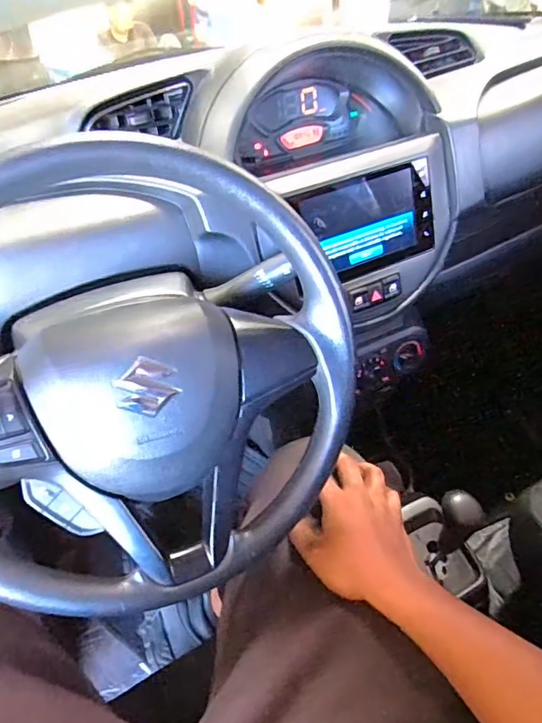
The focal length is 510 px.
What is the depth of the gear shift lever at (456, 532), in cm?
65.2
